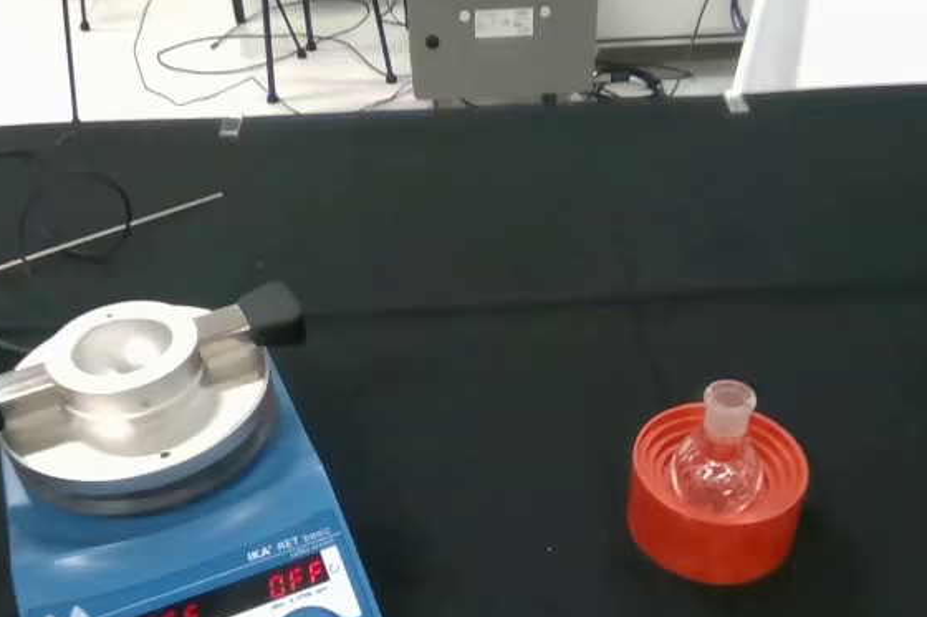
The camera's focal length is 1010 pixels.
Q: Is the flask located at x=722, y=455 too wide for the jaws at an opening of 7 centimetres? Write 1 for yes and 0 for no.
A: 0
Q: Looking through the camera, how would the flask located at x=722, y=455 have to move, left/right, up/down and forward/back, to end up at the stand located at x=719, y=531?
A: 0.6 centimetres to the left, 3.8 centimetres down, 1.9 centimetres back
